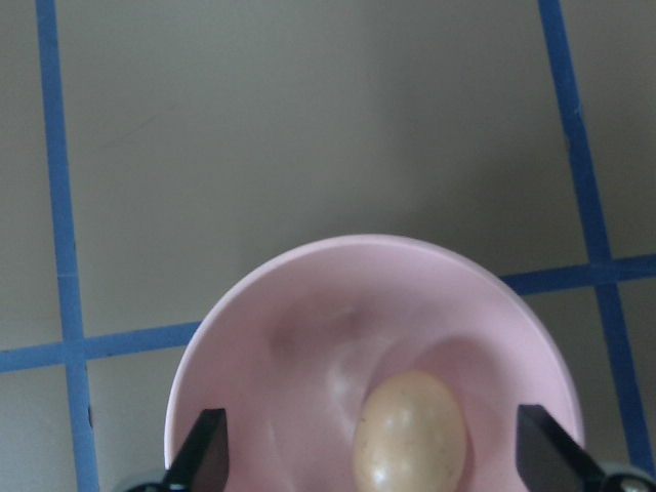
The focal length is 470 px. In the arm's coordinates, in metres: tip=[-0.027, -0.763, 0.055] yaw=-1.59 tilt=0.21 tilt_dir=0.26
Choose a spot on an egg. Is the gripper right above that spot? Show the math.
Egg: at (410, 436)
Where the gripper would land: (366, 399)
Error right in the image ≈ 0.016 m
Error up in the image ≈ -0.012 m
Image right, in the arm's axes = (cos(yaw), sin(yaw)) = (cos(-1.59), sin(-1.59)) = (-0.019, -1.000)
Image up, in the arm's axes = (-sin(yaw), cos(yaw)) = (1.000, -0.019)
Move = error right · image right + error up · image up = 0.016 · (-0.019, -1.000) + (-0.012) · (1.000, -0.019) = (-0.012, -0.016) m
Target = tip + move = (-0.027, -0.763) + (-0.012, -0.016) = (-0.039, -0.779) m
Distance to move = √((-0.012)² + (-0.016)²) = 0.02000 m
Lined up (within 0.02 m)? 0.02000 ≥ 0.02, so no
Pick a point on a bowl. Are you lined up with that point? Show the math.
Bowl: at (309, 309)
Where the gripper would land: (366, 399)
Error right in the image ≈ -0.023 m
Error up in the image ≈ 0.037 m
Image right, in the arm's axes = (cos(yaw), sin(yaw)) = (cos(-1.59), sin(-1.59)) = (-0.019, -1.000)
Image up, in the arm's axes = (-sin(yaw), cos(yaw)) = (1.000, -0.019)
Move = error right · image right + error up · image up = -0.023 · (-0.019, -1.000) + 0.037 · (1.000, -0.019) = (0.037, 0.022) m
Target = tip + move = (-0.027, -0.763) + (0.037, 0.022) = (0.010, -0.741) m
Distance to move = √(0.037² + 0.022²) = 0.043 m
Lined up (within 0.02 m)? 0.043 ≥ 0.02, so no
